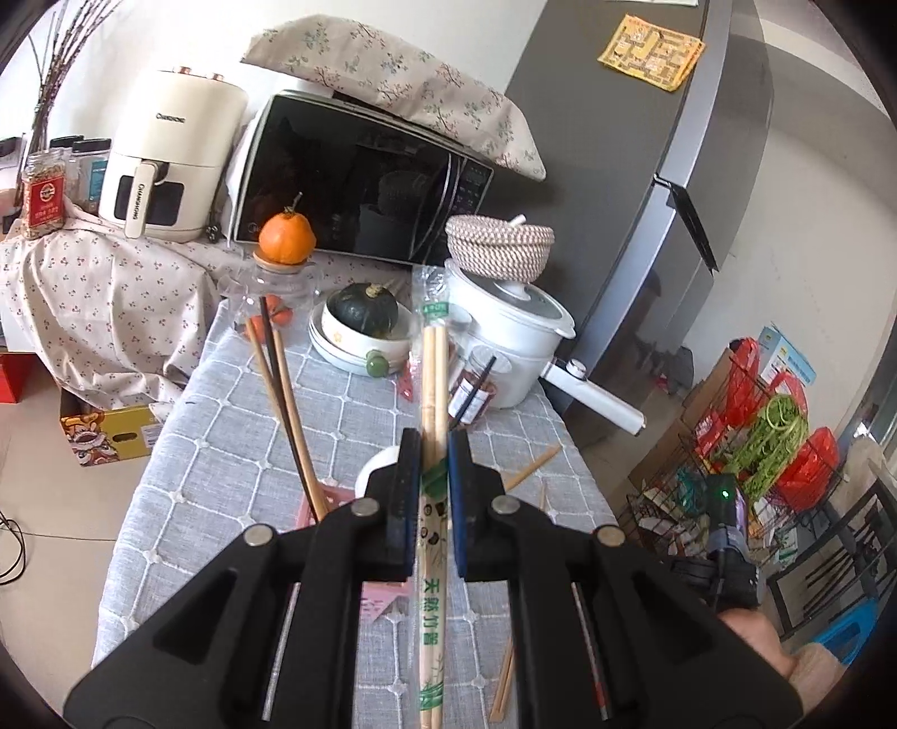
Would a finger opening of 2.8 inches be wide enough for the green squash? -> no
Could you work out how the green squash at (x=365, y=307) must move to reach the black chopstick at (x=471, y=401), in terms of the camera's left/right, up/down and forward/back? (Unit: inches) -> right 5.9 inches / down 5.1 inches / back 1.5 inches
